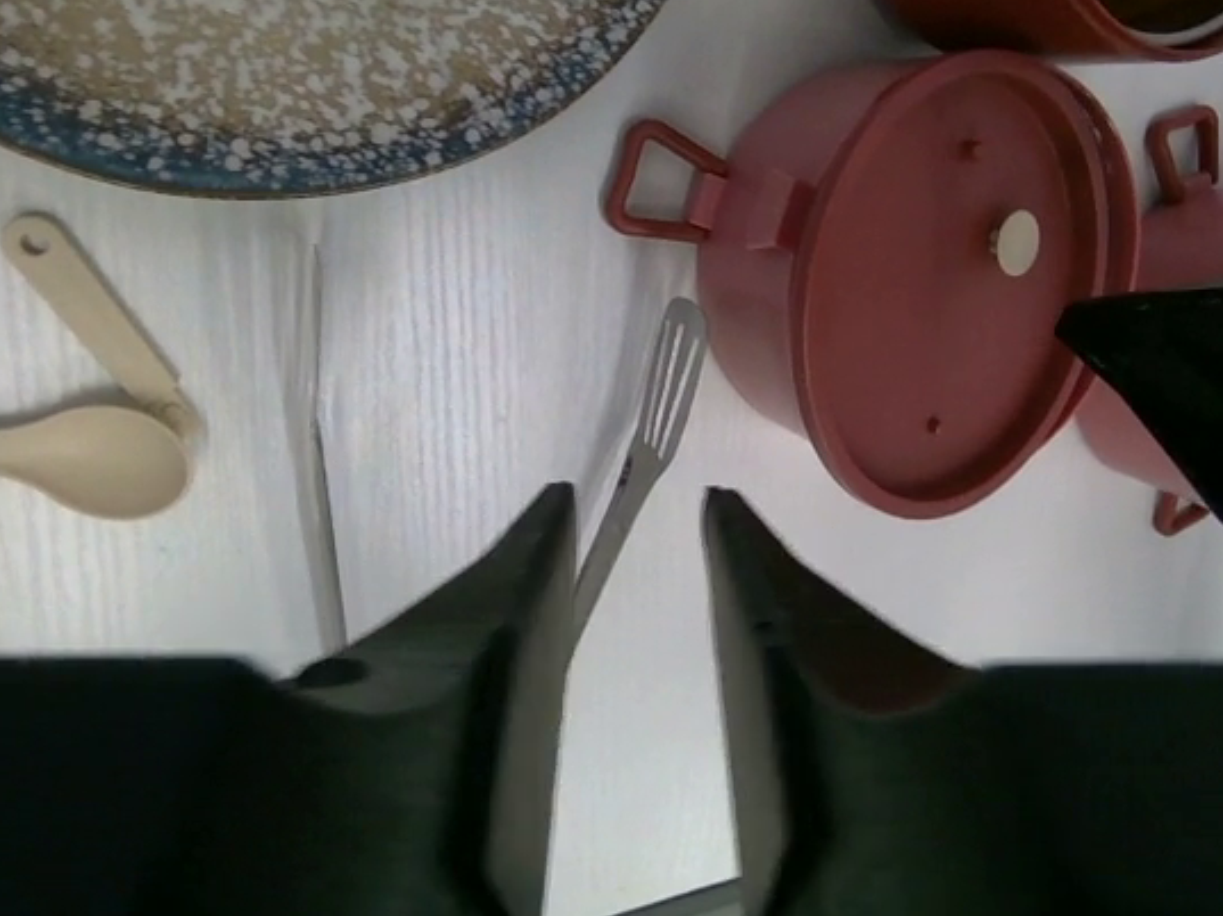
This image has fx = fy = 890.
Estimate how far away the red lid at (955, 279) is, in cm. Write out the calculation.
Physical size ≈ 14.5 cm
Edges: (856, 494), (1051, 72)
Apparent size = sqrt((1051 - 856)^2 + (494 - 72)^2) = 465 px
Depth = focal length * physical size / apparent size = 890 * 14.5 / 465 = 27.8 cm
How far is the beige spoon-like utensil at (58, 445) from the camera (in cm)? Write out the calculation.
Physical size ≈ 2.6 cm
Edges: (58, 413), (58, 502)
Apparent size = 502 - 413 = 89 px
Depth = focal length * physical size / apparent size = 890 * 2.6 / 89 = 26.0 cm
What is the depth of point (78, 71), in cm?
22.2
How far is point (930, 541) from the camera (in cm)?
40.3
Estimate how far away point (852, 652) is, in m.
0.079
